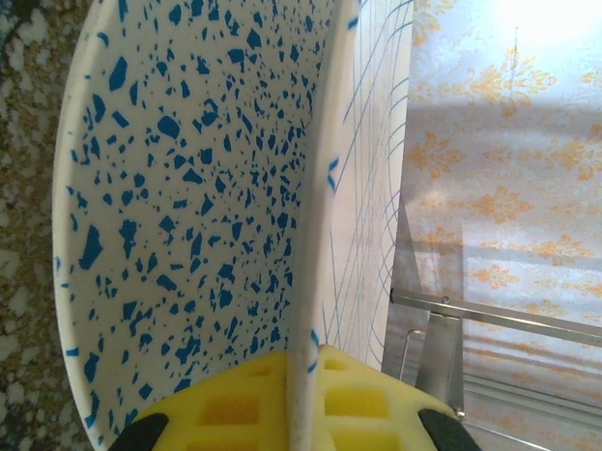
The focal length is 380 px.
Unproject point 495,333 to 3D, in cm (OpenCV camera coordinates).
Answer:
(31.7, 17.7, 61.7)

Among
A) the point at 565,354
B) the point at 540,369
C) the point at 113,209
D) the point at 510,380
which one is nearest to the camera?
the point at 113,209

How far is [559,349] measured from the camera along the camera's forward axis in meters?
0.58

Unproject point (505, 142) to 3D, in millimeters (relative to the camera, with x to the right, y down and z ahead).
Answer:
(174, -71, 322)

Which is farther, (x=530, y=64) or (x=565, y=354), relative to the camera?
(x=565, y=354)

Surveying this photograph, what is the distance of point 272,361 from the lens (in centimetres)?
8.2

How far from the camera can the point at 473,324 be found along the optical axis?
2.018 ft

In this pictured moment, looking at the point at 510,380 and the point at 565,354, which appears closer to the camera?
the point at 565,354

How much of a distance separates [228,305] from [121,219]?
5.4 centimetres

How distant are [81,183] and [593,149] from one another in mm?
361

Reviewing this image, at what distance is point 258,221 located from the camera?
0.14 meters

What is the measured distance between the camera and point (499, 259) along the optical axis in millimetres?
454

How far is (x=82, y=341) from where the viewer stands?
0.253 ft

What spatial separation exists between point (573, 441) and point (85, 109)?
0.93 m

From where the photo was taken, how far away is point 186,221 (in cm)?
10.4

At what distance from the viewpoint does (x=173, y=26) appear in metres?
0.09

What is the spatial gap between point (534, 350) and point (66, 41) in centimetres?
72.9

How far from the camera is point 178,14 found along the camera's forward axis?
3.54 inches

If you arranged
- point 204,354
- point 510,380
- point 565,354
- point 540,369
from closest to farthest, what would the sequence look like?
point 204,354 < point 565,354 < point 540,369 < point 510,380

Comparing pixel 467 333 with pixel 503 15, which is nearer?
pixel 503 15

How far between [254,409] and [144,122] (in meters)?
0.07

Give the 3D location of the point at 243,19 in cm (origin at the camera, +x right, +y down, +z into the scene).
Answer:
(-1.8, -6.2, 11.4)

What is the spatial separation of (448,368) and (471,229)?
15.5 cm
